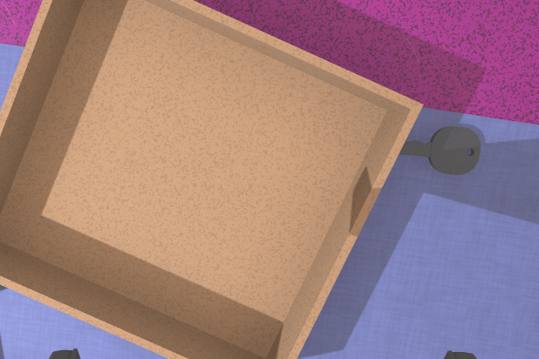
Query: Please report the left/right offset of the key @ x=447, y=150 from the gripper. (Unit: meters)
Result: 0.099 m right
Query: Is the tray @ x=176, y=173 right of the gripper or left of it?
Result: left
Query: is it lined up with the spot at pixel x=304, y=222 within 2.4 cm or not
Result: no
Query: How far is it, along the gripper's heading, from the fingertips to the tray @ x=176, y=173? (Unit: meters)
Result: 0.107 m
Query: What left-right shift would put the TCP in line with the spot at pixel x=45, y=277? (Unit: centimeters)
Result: 9.9 cm left
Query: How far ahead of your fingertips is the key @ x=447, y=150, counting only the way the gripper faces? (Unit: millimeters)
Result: 109 mm
